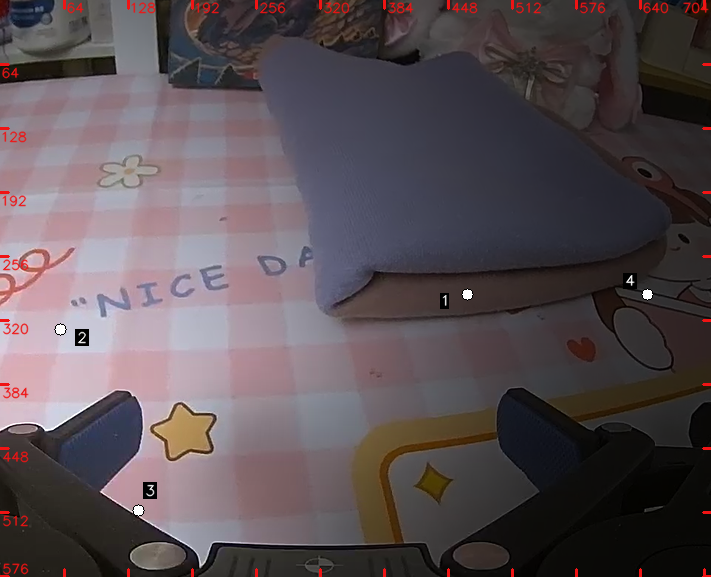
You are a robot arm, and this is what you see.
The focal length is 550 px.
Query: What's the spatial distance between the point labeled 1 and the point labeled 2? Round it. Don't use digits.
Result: Nineteen centimetres.
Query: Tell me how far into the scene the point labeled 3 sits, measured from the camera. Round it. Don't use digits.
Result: Seventeen centimetres.
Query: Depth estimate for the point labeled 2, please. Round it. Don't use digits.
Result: Twenty-two centimetres.
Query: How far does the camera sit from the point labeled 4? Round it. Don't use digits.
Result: Thirty centimetres.
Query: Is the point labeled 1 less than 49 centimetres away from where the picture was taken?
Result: Yes.
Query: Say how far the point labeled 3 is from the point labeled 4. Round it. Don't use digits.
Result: Twenty-nine centimetres.
